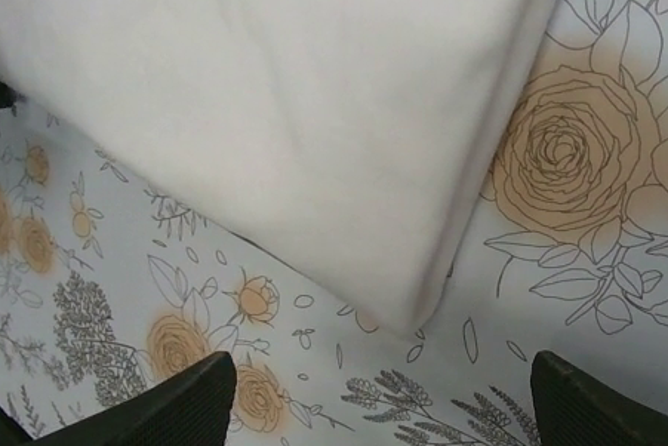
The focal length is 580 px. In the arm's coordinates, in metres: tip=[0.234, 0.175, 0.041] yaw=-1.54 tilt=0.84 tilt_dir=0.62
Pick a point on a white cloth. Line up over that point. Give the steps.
White cloth: at (322, 105)
Going straight down, the gripper lands at: (432, 338)
Error right in the image ≈ -0.019 m
Error up in the image ≈ 0.065 m
Image right, in the arm's axes = (cos(yaw), sin(yaw)) = (cos(-1.54), sin(-1.54)) = (0.031, -1.000)
Image up, in the arm's axes = (-sin(yaw), cos(yaw)) = (1.000, 0.031)
Move = error right · image right + error up · image up = -0.019 · (0.031, -1.000) + 0.065 · (1.000, 0.031) = (0.064, 0.021) m
Goal = tip + move = (0.234, 0.175) + (0.064, 0.021) = (0.298, 0.196) m
Length of the move = √(0.064² + 0.021²) = 0.067 m
Lined up to begin with (within 0.02 m)? 0.067 ≥ 0.02, so no
